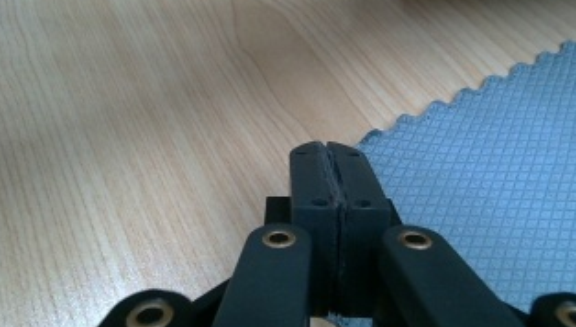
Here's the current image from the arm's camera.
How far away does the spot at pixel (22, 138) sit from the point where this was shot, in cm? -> 12.5
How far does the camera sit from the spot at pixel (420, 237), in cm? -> 7.2
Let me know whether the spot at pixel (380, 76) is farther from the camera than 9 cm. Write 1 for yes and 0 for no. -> 1
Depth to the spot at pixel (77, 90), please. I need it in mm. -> 136
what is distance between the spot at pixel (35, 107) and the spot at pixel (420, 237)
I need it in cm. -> 12.7
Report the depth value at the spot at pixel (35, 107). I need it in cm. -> 13.2
